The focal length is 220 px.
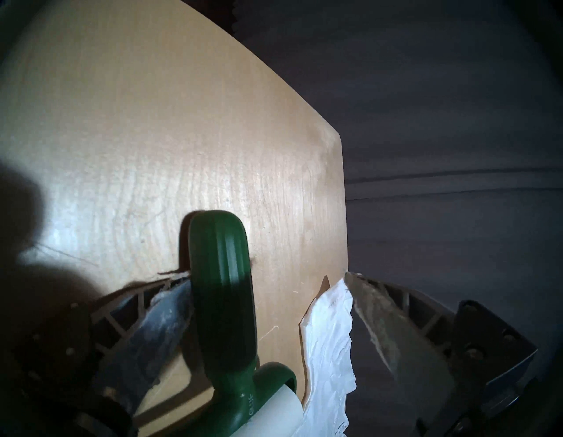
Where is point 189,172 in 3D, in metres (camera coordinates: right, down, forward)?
(-0.049, -0.025, 0.115)

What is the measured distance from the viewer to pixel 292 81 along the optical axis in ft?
3.331

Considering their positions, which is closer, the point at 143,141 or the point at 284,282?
the point at 143,141

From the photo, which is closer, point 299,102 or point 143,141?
point 143,141

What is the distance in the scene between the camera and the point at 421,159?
797 mm

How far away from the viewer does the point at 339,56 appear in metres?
0.895

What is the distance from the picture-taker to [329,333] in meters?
0.273

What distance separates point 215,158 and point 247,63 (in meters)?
0.093

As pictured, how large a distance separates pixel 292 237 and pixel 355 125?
877 mm

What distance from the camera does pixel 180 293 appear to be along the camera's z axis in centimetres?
9.0

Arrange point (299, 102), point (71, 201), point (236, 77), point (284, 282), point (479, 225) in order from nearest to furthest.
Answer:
1. point (71, 201)
2. point (236, 77)
3. point (284, 282)
4. point (299, 102)
5. point (479, 225)

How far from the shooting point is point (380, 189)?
0.891 m

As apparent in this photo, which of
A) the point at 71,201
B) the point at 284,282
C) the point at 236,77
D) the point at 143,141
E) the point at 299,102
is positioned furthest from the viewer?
the point at 299,102

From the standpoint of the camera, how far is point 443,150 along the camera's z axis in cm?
75.2

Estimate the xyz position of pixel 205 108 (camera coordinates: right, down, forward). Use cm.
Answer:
(-4.5, -6.6, 12.5)

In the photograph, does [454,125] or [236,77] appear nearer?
[236,77]

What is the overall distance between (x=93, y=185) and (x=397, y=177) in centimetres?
97.2

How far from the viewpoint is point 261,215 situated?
6.85 inches

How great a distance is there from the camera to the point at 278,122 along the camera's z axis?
201 millimetres

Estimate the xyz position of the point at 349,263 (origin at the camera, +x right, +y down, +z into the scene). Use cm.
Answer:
(33.9, 22.0, 100.6)

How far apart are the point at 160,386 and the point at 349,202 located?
0.980 metres

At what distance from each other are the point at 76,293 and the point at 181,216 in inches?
2.29

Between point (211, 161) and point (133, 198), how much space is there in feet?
0.175
